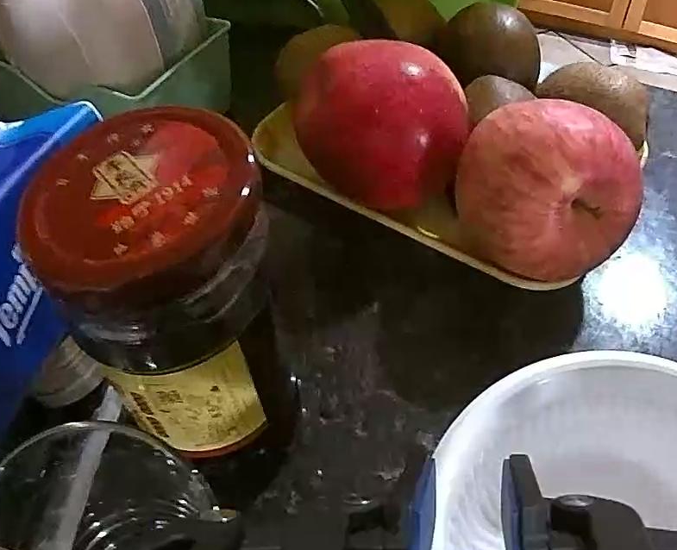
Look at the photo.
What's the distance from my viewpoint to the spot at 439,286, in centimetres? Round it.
I'd estimate 30 cm.
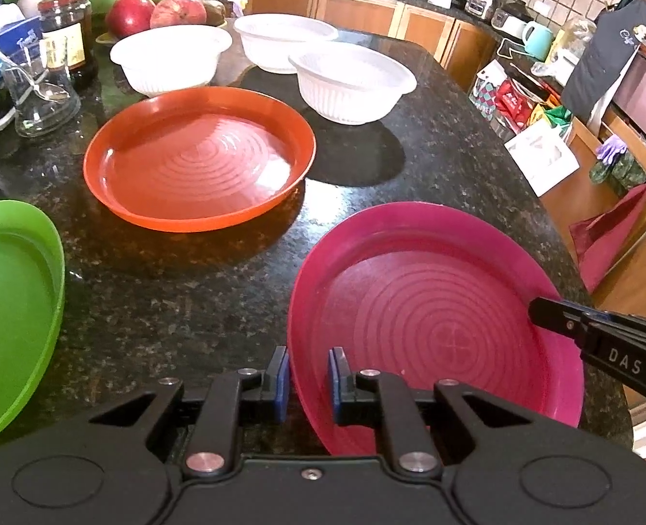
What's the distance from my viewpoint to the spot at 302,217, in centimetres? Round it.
I'd estimate 26 cm.
